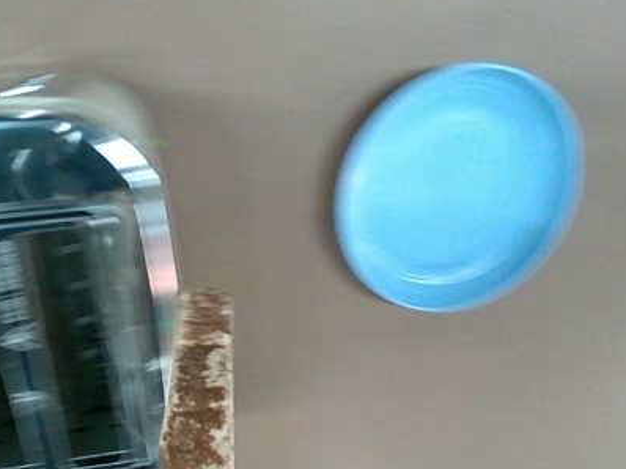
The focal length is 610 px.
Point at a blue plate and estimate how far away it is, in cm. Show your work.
Position in the image: (463, 170)
Opposite edges: (459, 65), (459, 309)
Size in pixels = 309 - 65 = 244 px
True size ≈ 19.9 cm
Distance from the camera = focal length × true size / size in pixels = 610 × 19.9 / 244 = 49.8 cm
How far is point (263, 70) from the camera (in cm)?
43.5
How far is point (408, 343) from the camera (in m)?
0.564
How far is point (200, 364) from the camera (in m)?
0.174
